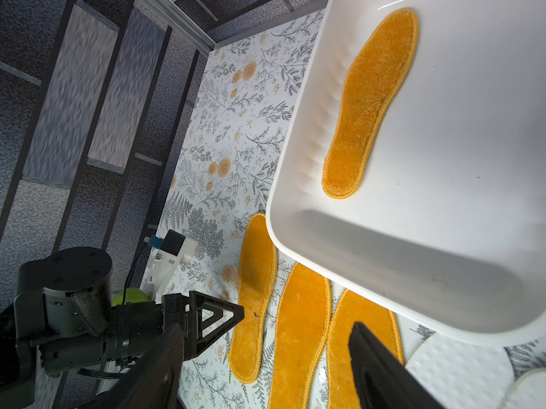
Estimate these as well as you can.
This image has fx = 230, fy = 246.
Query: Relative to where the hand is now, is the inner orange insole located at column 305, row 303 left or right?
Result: right
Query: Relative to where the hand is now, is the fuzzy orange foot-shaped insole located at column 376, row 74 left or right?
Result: right
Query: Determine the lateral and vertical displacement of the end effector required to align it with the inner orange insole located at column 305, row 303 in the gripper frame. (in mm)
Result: 53 millimetres to the right, 155 millimetres down
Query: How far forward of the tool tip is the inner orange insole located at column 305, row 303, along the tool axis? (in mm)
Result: 154 millimetres
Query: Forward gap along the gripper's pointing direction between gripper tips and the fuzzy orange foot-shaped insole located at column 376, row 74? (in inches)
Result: 10.9 inches
